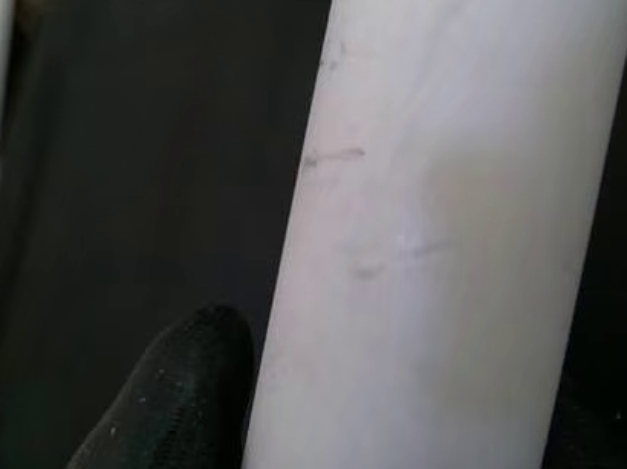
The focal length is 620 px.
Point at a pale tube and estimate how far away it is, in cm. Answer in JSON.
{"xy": [480, 19], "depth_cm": 5.8}
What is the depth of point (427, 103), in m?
0.059
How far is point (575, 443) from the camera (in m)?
0.068
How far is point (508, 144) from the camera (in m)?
0.058
